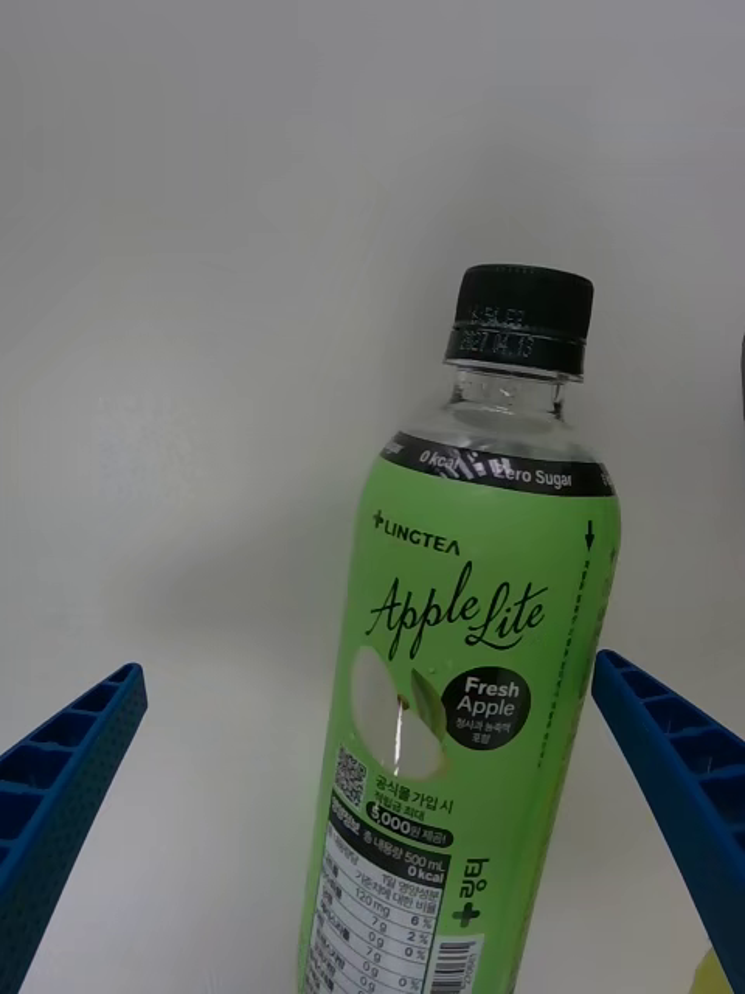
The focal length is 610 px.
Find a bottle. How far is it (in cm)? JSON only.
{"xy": [480, 581], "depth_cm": 12.2}
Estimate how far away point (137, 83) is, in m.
0.146
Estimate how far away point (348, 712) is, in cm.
14.4
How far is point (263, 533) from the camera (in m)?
0.176
